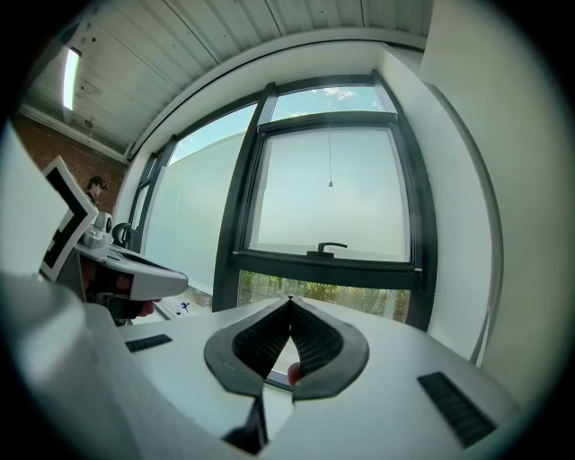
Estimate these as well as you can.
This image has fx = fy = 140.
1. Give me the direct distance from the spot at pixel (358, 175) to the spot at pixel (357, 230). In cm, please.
28.4 centimetres
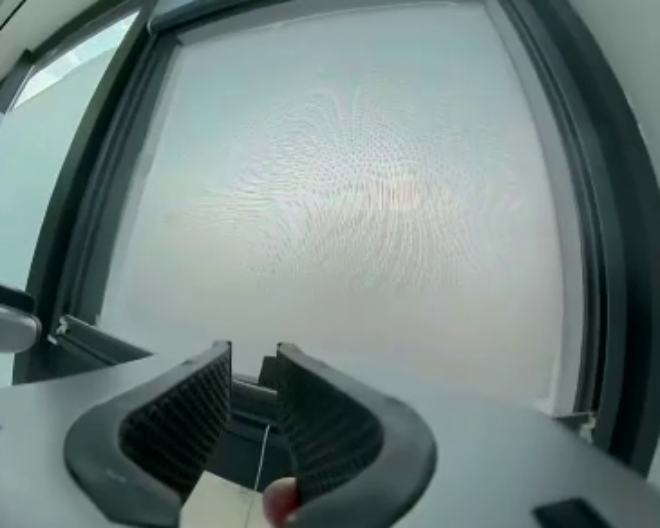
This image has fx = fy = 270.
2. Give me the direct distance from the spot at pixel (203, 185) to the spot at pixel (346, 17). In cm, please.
48.6 centimetres
